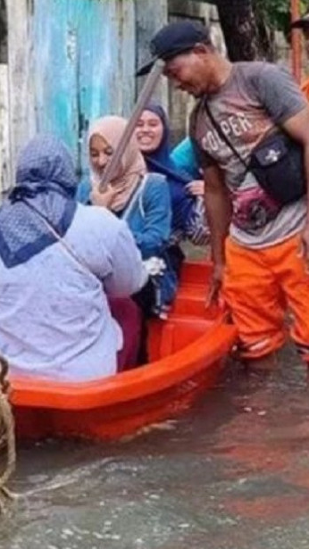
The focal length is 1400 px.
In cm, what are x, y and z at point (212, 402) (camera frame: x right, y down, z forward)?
(24, 54, 590)

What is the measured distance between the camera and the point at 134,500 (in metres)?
4.62

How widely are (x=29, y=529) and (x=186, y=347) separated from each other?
1579 millimetres

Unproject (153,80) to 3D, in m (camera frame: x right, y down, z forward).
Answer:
(-0.01, -0.77, 5.56)

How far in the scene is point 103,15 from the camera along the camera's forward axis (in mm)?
14643

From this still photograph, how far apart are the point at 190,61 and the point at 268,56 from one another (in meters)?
9.65

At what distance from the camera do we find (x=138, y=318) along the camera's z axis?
5.86 meters

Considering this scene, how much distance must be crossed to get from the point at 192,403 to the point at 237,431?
338 millimetres

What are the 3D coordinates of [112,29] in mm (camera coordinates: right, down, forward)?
(-445, -2618, 14934)

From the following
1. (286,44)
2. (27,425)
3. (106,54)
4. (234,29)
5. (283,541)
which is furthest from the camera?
(286,44)

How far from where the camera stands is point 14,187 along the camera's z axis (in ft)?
16.2

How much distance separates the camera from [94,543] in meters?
4.19

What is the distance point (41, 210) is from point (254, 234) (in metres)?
1.10

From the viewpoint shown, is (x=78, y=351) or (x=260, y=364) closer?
(x=78, y=351)

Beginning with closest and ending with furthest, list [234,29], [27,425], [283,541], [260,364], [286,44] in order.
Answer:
[283,541] < [27,425] < [260,364] < [234,29] < [286,44]

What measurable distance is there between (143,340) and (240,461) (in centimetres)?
122

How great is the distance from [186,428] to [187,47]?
1.48 meters

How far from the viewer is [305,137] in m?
5.32

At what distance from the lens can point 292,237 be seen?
5512mm

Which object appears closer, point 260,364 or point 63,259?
point 63,259

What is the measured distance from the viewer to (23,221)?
4.81 metres

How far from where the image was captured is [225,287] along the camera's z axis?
5778mm
